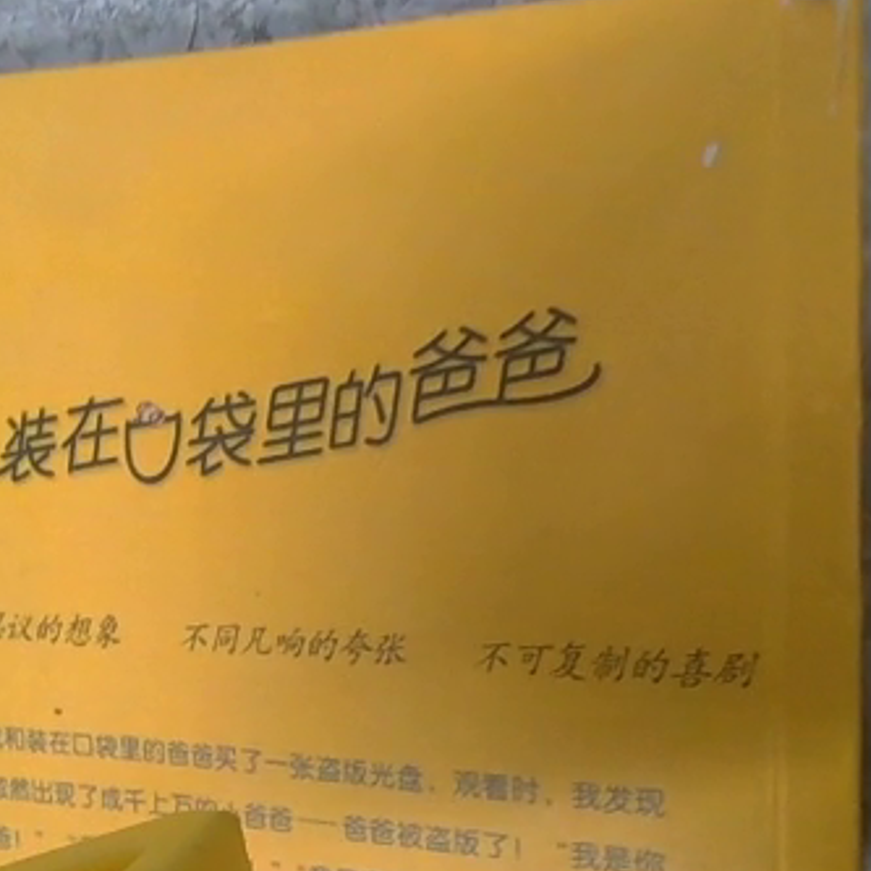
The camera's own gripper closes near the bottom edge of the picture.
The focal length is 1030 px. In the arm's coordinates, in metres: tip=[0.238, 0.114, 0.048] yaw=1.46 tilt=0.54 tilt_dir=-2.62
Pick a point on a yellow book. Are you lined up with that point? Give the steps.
Yellow book: at (338, 425)
Going straight down, the gripper lands at: (659, 780)
Error right in the picture ≈ -0.038 m
Error up in the picture ≈ 0.041 m
Picture right, in the arm's axes = (cos(yaw), sin(yaw)) = (cos(1.46), sin(1.46)) = (0.111, 0.994)
Picture up, in the arm's axes = (-sin(yaw), cos(yaw)) = (-0.994, 0.111)
Move = error right × picture right + error up × picture up = -0.038 × (0.111, 0.994) + 0.041 × (-0.994, 0.111) = (-0.045, -0.033) m
Goal = tip + move = (0.238, 0.114) + (-0.045, -0.033) = (0.193, 0.081) m
Distance to move = √((-0.045)² + (-0.033)²) = 0.056 m
Lined up (within 0.02 m)? 0.056 ≥ 0.02, so no
